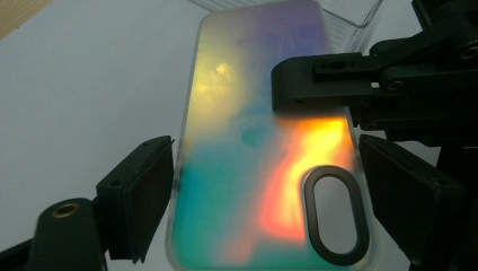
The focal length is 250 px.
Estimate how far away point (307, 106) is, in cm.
9.0
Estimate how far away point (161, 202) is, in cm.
8.3
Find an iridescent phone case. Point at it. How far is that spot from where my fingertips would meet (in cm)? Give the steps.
Where the fingertips would meet: pixel (260, 151), depth ≈ 11.4 cm
Iridescent phone case: pixel (257, 155), depth ≈ 8.6 cm
Ahead = object depth - fingertip depth = 8.6 - 11.4 = -2.8 cm
Right of the fingertips ≈ -0.3 cm
Down from the fingertips ≈ -0.1 cm
Total distance = sqrt(ahead^2 + right^2 + down^2) = sqrt((-2.8)^2 + (-0.3)^2 + (-0.1)^2) = 2.8 cm
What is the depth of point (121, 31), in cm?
30.5
